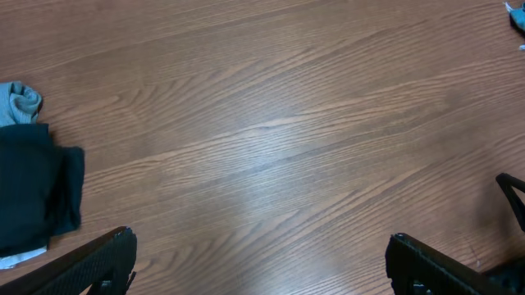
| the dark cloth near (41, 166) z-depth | 35.0cm. |
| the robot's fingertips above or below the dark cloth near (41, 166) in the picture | Below. |
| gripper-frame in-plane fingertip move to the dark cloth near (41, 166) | 29.4cm to the left, then 10.4cm down. |
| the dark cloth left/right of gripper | Left. |
